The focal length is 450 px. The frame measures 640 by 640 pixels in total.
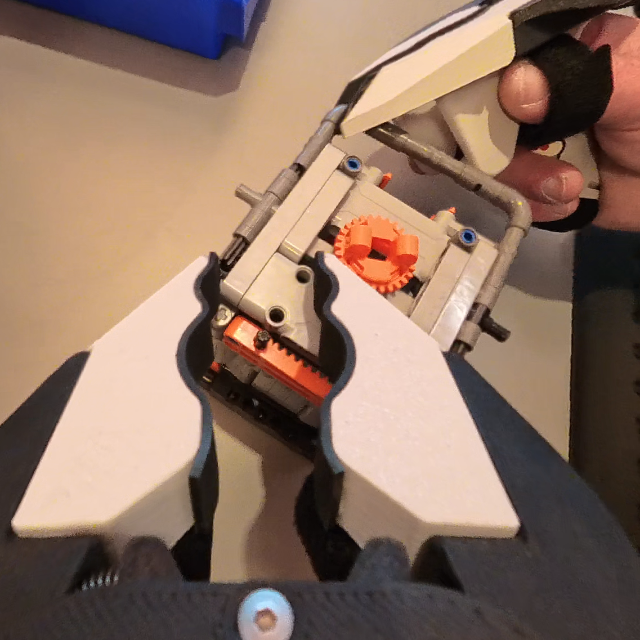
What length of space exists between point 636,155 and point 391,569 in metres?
0.225

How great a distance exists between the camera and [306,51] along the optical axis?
31.2 cm

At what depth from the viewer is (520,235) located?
174 mm

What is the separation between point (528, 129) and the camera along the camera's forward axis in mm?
192

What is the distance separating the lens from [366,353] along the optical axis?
9.5 cm

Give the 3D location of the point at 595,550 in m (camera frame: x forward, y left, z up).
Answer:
(0.065, -0.035, -0.030)

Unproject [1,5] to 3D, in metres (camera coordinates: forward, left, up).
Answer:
(0.263, 0.207, 0.204)

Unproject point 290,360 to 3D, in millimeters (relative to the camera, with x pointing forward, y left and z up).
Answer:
(144, 11, -12)

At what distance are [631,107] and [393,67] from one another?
97mm

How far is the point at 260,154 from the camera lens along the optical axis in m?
0.279

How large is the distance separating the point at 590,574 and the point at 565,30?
0.589 feet

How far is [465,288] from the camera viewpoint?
0.525 ft

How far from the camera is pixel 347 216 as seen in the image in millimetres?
161

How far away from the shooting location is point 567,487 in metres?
0.073

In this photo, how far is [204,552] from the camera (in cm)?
20.9

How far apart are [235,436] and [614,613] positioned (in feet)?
0.615
